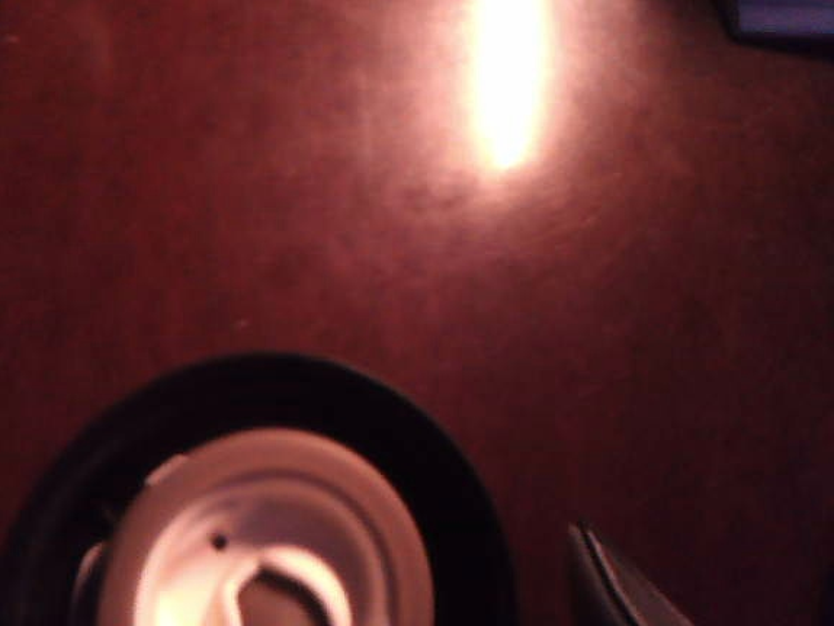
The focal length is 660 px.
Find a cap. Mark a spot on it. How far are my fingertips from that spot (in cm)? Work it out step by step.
Where the fingertips would meet: at (315, 532), depth ~ 9.6 cm
Cap: at (269, 511), depth ~ 8.5 cm
Ahead = object depth - fingertip depth = 8.5 - 9.6 = -1.1 cm
Right of the fingertips ~ -0.5 cm
Down from the fingertips ~ -0.7 cm
Straight-line distance = sqrt(ahead**2 + right**2 + down**2) = sqrt((-1.1)**2 + (-0.5)**2 + (-0.7)**2) = 1.4 cm
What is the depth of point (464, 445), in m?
0.14
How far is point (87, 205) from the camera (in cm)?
13.1
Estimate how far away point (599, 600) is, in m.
0.08
